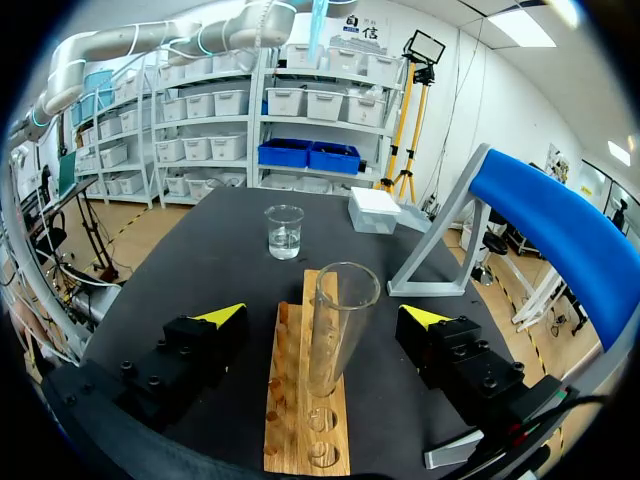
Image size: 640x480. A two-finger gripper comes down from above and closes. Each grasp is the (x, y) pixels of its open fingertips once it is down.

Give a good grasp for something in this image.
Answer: [[259, 227], [308, 228]]

